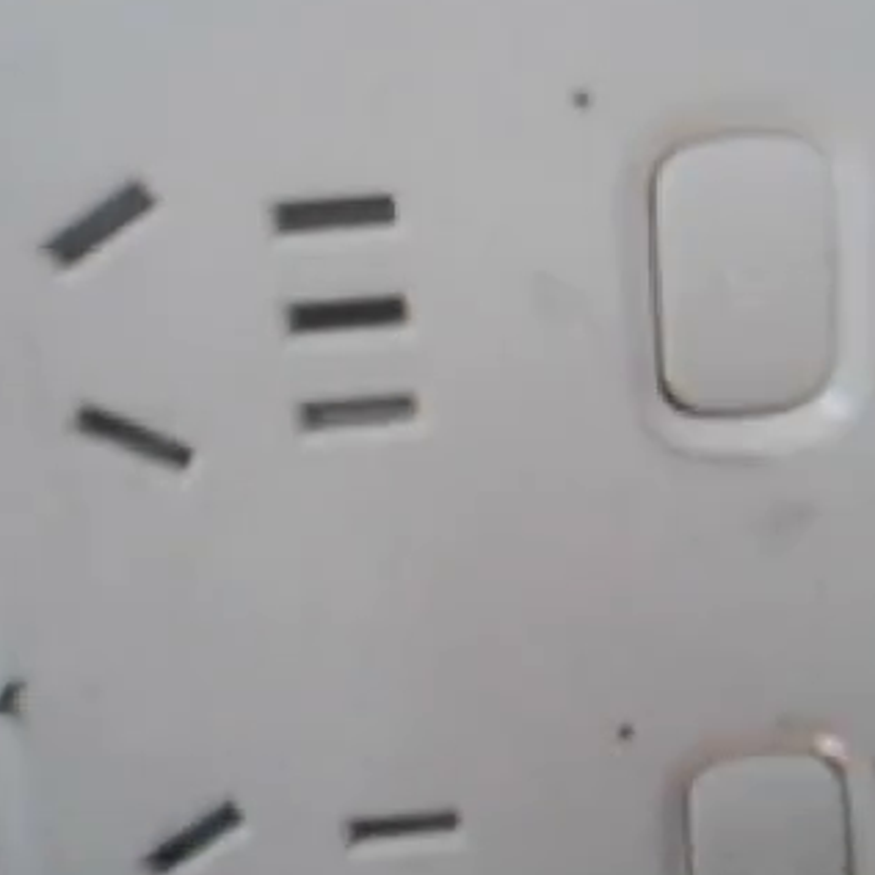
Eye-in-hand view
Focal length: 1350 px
1. I'd like the real length of the switch at 743,202, please. (in inches)
0.6 inches
2. What's the camera's distance to the switch at 743,202?
A: 5.5 inches B: 3.0 inches
B: 3.0 inches
